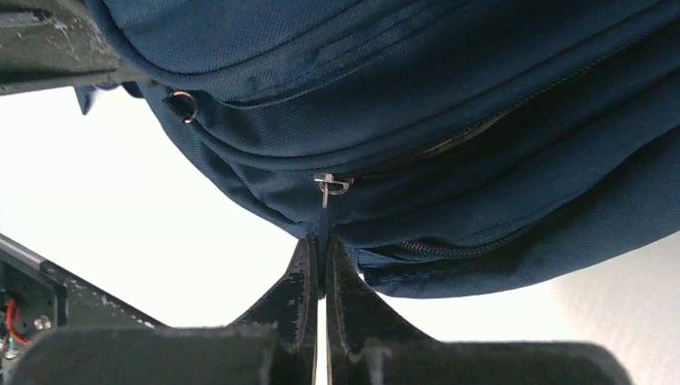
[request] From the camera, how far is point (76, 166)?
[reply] 33.5 cm
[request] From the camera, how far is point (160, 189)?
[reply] 29.6 cm
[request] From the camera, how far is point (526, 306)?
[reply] 19.7 cm
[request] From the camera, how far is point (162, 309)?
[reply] 31.2 cm
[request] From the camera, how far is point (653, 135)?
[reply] 14.2 cm
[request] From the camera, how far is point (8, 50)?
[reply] 14.1 cm
